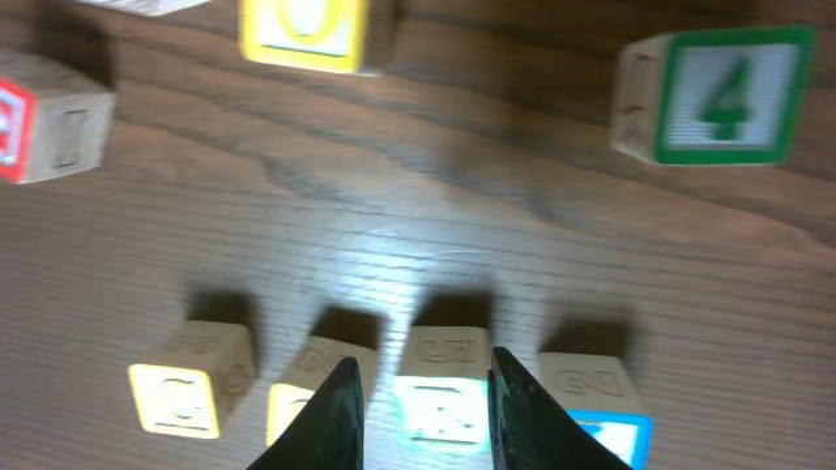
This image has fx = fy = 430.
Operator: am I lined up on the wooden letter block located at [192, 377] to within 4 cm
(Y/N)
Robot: N
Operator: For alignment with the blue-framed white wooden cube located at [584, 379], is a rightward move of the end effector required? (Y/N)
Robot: Y
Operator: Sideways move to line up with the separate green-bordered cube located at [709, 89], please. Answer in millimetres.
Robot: 67 mm to the right
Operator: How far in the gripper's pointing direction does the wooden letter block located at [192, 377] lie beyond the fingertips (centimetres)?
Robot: roughly 3.9 cm
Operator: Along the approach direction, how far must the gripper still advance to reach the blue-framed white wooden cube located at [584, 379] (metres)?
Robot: roughly 0.037 m
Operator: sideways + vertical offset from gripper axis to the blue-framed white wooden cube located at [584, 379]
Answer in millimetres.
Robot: 57 mm to the right / 32 mm down
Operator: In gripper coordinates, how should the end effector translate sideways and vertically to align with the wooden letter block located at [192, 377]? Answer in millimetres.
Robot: 76 mm to the left / 34 mm down
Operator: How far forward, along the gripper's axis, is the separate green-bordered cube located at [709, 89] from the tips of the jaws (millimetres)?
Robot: roughly 29 mm
